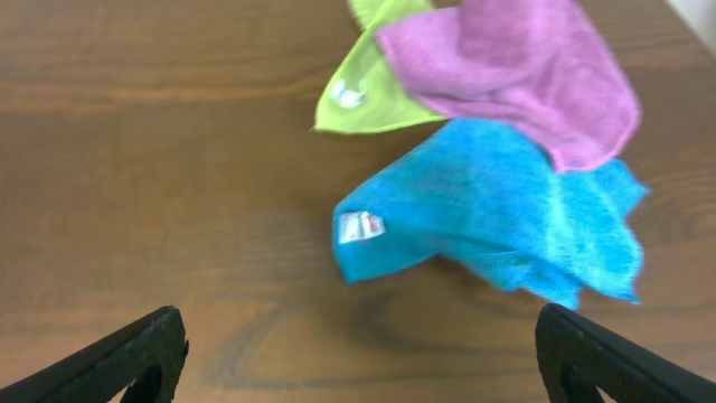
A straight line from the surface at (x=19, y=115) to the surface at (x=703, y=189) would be 23.2 in long.
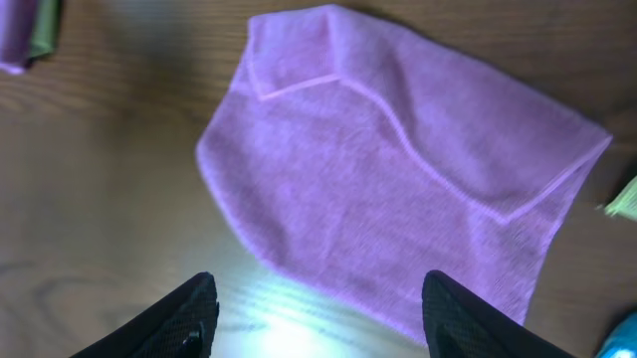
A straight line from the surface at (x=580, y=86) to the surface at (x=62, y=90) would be 20.3 in long.
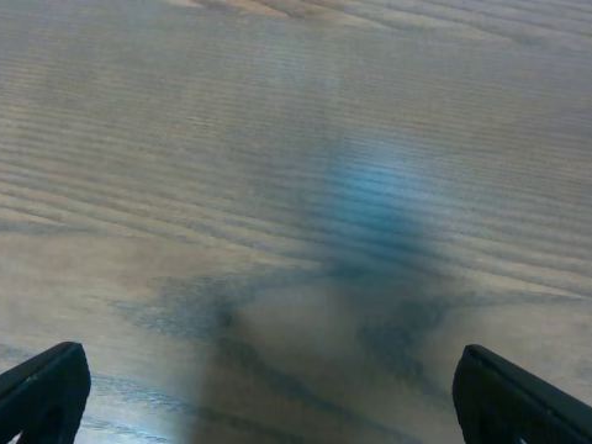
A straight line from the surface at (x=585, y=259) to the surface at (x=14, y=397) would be 9.9 in long.
